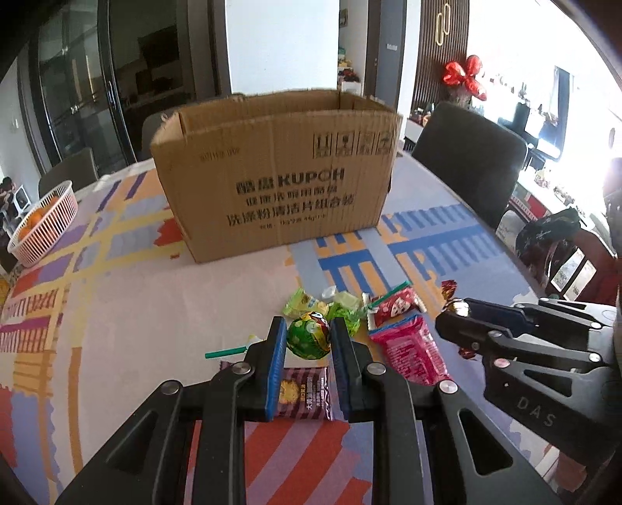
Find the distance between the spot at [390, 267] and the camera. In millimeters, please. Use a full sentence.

From the lens, the spot at [390, 267] is about 257 millimetres away.

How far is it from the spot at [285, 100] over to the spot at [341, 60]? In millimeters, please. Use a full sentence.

A straight line from the spot at [285, 100] to the spot at [341, 60] would be 3904 millimetres long.

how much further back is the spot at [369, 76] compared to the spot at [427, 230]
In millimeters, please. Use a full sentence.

How much farther the spot at [369, 76] is than the spot at [427, 230] from the camera: 2232 millimetres.

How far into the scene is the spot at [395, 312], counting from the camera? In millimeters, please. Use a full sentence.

From where the picture was taken, the spot at [395, 312] is about 202 millimetres away.

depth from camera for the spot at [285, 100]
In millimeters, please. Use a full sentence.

In this image, the depth of the spot at [285, 100] is roughly 264 millimetres.

